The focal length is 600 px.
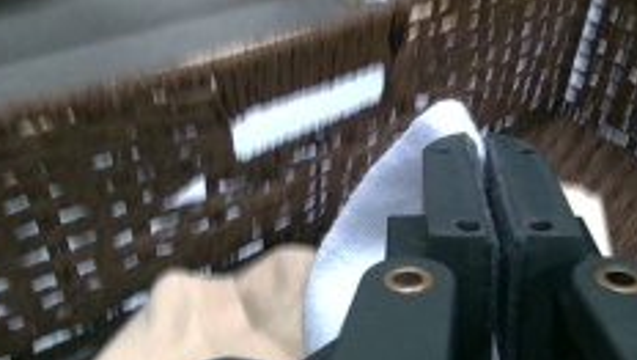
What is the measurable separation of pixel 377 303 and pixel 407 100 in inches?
8.80

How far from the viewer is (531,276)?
77 millimetres

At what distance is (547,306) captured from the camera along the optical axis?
0.255 feet

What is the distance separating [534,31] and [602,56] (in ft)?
0.172

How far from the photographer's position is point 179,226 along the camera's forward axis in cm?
24.7

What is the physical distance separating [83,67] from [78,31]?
171 mm

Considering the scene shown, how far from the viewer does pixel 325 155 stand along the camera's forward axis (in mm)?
270

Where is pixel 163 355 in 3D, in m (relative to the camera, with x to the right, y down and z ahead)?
(-0.052, 0.061, 0.221)

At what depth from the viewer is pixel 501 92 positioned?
12.69 inches

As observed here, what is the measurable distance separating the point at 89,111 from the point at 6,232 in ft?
0.156

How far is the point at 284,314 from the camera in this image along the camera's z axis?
25.0 centimetres

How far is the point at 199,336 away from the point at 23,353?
0.070 metres

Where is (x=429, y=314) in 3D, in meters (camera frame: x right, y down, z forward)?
(0.012, 0.015, 0.065)

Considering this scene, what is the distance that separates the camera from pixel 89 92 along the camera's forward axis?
0.660ft

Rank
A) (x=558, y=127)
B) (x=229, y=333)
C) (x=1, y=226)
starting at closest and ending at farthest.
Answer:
(x=1, y=226), (x=229, y=333), (x=558, y=127)

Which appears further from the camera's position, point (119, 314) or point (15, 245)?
point (119, 314)

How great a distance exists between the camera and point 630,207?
1.000 ft

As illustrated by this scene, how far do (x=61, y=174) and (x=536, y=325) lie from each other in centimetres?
17.4

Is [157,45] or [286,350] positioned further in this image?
[157,45]

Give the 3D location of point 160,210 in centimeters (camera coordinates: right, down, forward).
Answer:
(-5.8, 1.1, 23.8)

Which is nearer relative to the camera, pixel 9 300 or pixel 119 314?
pixel 9 300

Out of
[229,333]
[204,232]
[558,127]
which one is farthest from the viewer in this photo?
[558,127]

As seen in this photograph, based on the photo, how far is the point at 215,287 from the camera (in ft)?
0.810
